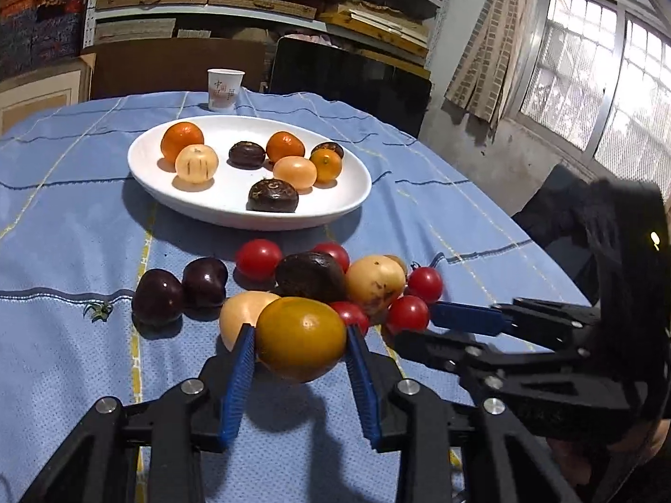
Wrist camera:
Imagine walking toward the camera from a point far beyond both objects along its line of sight. Which would you reach first, the yellow fruit at (301, 336) or the paper cup?
=> The paper cup.
If the camera focused exactly on the paper cup, would the yellow fruit at (301, 336) be blurred because it lies behind the focus or in front of the focus?
=> In front of the focus.
Suppose I mirror this picture across its horizontal axis. Would the paper cup then appear on the right or left?
=> Left.
